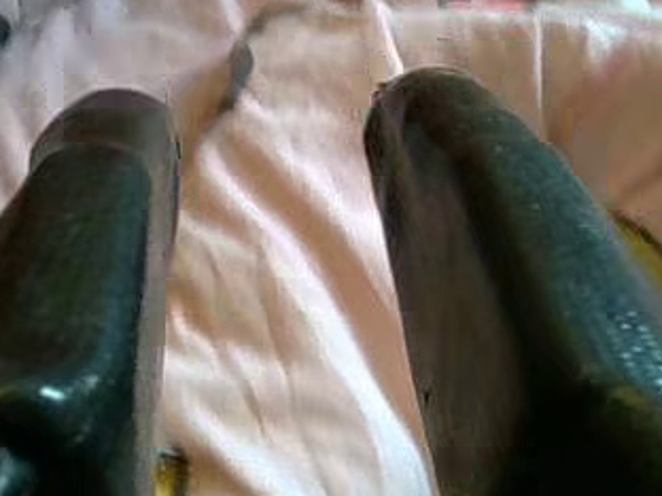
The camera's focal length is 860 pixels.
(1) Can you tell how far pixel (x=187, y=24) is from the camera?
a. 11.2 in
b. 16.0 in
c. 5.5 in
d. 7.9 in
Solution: b. 16.0 in
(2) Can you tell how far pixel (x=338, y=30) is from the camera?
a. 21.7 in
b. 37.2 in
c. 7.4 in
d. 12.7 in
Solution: d. 12.7 in
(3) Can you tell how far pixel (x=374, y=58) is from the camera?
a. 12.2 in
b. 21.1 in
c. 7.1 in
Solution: a. 12.2 in
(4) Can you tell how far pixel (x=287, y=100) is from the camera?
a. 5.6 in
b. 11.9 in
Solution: b. 11.9 in
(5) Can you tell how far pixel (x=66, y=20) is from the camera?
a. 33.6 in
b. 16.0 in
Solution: b. 16.0 in
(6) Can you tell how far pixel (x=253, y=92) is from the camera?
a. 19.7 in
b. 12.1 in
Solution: b. 12.1 in
